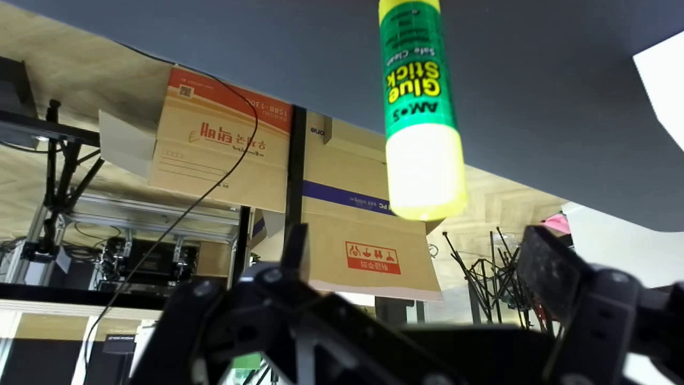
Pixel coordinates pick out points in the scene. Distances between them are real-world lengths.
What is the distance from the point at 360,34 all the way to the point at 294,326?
6.92 inches

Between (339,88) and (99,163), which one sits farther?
(99,163)

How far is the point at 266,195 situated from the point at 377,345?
3.933 ft

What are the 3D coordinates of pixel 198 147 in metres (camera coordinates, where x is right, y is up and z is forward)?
(-0.445, 0.145, 1.198)

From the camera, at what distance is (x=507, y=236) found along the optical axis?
9.761ft

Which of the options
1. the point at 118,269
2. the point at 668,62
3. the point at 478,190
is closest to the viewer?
the point at 668,62

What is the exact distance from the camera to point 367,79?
25.4cm

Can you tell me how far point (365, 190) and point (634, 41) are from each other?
49.33 inches

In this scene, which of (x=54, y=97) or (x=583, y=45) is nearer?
(x=583, y=45)

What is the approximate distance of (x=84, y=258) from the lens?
315.8 centimetres

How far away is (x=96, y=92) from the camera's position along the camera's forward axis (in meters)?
1.399

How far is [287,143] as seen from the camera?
1.358m

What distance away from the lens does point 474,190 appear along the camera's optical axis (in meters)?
2.238

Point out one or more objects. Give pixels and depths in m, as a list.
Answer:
- glue stick [419,107]: 0.156 m
- dark table [534,107]: 0.282 m

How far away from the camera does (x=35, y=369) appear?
192.0 cm

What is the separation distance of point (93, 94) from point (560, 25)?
1593 mm

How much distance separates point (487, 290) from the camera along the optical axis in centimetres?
310.3

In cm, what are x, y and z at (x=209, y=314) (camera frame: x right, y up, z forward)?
(-3.3, -3.0, 9.7)
